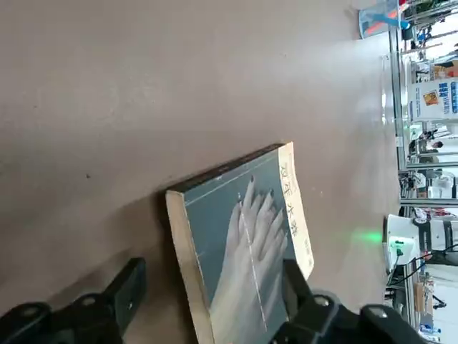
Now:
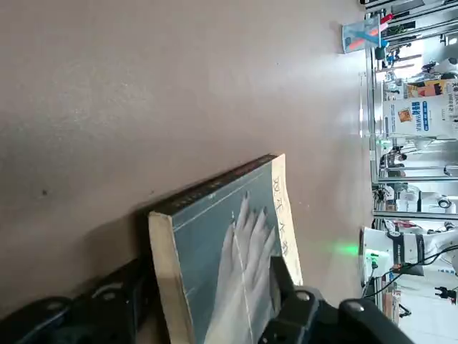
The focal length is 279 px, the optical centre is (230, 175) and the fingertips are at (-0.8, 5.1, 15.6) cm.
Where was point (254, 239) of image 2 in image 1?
[261, 217]
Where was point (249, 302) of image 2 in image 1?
[256, 271]
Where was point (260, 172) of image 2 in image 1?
[266, 158]
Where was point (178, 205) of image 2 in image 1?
[190, 185]
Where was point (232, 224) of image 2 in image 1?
[238, 203]
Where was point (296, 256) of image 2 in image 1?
[306, 237]
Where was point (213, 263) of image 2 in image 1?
[221, 235]
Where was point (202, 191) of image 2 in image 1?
[211, 174]
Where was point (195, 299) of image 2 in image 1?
[206, 262]
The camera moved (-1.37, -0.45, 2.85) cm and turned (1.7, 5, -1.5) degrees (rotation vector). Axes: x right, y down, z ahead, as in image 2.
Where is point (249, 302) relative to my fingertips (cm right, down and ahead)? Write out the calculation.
Same point in image 1: (256, 271)
Lens distortion: small
Without the rotation = (256, 271) rotated by (-1.7, -5, 1.5) degrees = (229, 280)
Shift in y = 280 - 302 = -22 px
Pixels from centre = 280 - 175 = 105 px
Depth = (focal length · move down - pixels from centre · move ahead) / shift = (279 · (-0.45) - 105 · 2.85) / (-22) = (-125.55 - 299.25) / (-22) = -424.8 / (-22) = 19.3 cm
Right of the camera = (x - centre x) · depth / focal length = (249 - 230) · 19.3 / 279 = 1.3 cm
Down from the camera = (y - centre y) · depth / focal length = (302 - 175) · 19.3 / 279 = 8.8 cm
Offset = (right, down, depth) - fingertips = (1.3, 8.8, 19.3) - (-0.8, 5.1, 15.6) = (2.1, 3.7, 3.7) cm
Between the fingers? no
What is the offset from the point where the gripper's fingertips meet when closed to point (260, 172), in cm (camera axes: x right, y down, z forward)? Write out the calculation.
Same point in image 1: (266, 158)
Lens distortion: small
Without the rotation = (266, 158) rotated by (-1.7, -5, 1.5) degrees = (242, 167)
Shift in x = 242 - 260 = -18 px
Pixels from centre = 242 - 230 = 12 px
Depth = (focal length · move right - pixels from centre · move ahead) / shift = (279 · (-1.37) - 12 · 2.85) / (-18) = (-382.23 - 34.2) / (-18) = -416.43 / (-18) = 23.1 cm
Right of the camera = (x - centre x) · depth / focal length = (260 - 230) · 23.1 / 279 = 2.5 cm
Down from the camera = (y - centre y) · depth / focal length = (172 - 175) · 23.1 / 279 = -0.2 cm
Offset = (right, down, depth) - fingertips = (2.5, -0.2, 23.1) - (-0.8, 5.1, 15.6) = (3.3, -5.3, 7.5) cm
Between the fingers? no
